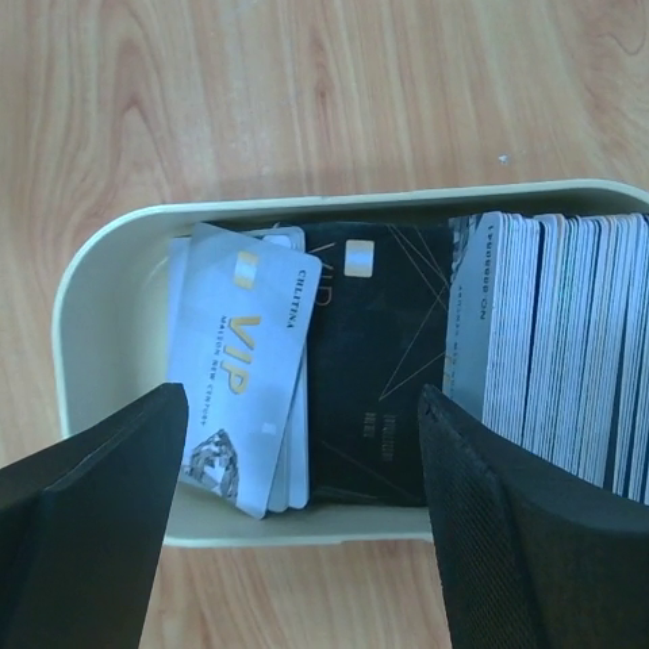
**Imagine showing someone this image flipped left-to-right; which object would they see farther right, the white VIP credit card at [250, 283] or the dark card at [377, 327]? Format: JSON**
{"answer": "the white VIP credit card"}

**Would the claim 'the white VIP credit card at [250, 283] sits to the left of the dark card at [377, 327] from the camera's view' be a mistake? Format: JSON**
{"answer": "no"}

